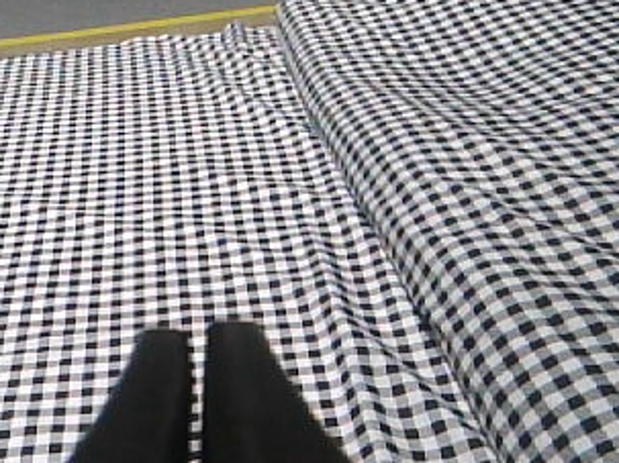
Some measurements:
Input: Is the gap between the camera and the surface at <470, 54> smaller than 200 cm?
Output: Yes.
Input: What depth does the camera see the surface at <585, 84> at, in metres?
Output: Approximately 1.065 m.
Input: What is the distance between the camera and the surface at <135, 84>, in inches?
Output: Roughly 52.5 in from the viewpoint.
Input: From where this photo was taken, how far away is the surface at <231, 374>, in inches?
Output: 4.1 in from the camera.
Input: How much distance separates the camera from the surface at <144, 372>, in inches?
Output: Somewhere near 4.2 in.
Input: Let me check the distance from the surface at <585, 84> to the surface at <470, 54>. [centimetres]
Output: About 15.9 cm.
